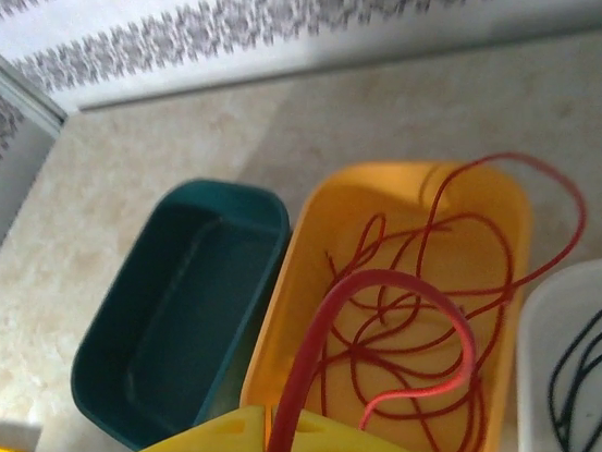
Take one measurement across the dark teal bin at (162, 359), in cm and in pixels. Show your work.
True size ~ 24.7 cm
Edges: (134, 449), (218, 182)
Size in pixels = sqrt((218 - 134)**2 + (449 - 182)**2) = 280 px
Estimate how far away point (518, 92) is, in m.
0.381
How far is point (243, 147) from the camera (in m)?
0.516
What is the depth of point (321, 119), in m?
0.477
